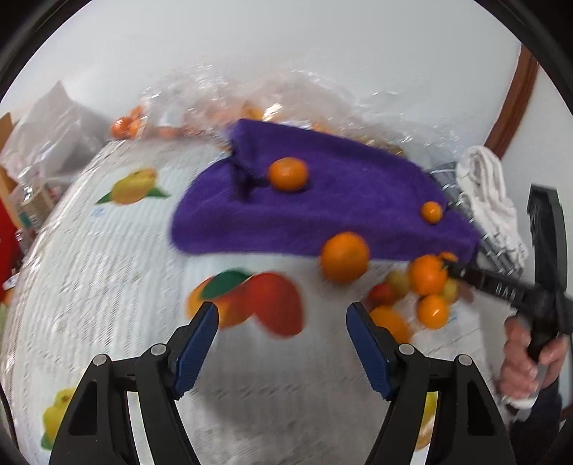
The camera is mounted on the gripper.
If I'm looking through this camera, how far away is the point at [219, 130]?
[A] 13.0 centimetres [B] 52.5 centimetres [C] 26.1 centimetres
C
Work out how much farther the point at [303, 200] lies from the camera than the point at [313, 349] does.
[A] 13.5 centimetres [B] 20.1 centimetres [C] 9.1 centimetres
C
Okay, the point at [241, 131] versus the point at [278, 410]: which one's closer to the camera?
[A] the point at [241, 131] [B] the point at [278, 410]
B
Please identify which of the point at [438, 109] and the point at [232, 273] is nearest the camera.
[A] the point at [232, 273] [B] the point at [438, 109]
A
